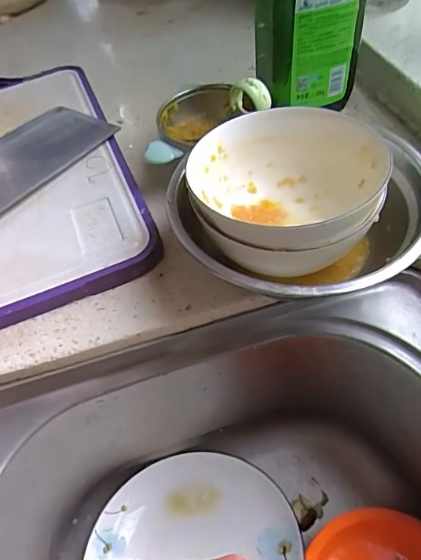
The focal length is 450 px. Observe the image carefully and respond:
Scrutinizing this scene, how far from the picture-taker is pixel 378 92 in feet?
1.626

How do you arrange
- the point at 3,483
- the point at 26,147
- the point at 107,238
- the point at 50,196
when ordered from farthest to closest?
the point at 26,147 → the point at 50,196 → the point at 107,238 → the point at 3,483

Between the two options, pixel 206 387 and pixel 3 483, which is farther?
pixel 206 387

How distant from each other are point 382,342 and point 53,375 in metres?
0.258

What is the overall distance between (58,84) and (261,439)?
0.501 meters

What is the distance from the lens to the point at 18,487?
0.348 meters

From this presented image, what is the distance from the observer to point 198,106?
0.462 m

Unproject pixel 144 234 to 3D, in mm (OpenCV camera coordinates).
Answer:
(-57, -38, 383)

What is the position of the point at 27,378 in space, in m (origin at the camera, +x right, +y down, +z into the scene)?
(-0.141, 0.076, 0.347)

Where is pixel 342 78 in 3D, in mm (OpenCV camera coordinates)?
(132, -202, 451)

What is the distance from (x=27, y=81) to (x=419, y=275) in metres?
0.523

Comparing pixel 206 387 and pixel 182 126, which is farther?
pixel 182 126

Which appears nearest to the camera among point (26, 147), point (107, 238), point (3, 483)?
point (3, 483)

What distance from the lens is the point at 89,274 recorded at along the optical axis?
36.8cm

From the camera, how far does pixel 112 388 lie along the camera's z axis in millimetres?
355

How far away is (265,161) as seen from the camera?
378 millimetres

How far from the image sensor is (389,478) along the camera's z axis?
0.427m

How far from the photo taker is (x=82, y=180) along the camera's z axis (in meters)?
0.443

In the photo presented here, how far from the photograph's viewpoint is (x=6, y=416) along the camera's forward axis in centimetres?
34.5

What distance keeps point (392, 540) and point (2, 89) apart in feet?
2.183

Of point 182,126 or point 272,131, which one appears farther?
point 182,126

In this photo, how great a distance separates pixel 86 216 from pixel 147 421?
19.5cm

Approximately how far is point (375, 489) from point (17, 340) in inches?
14.09
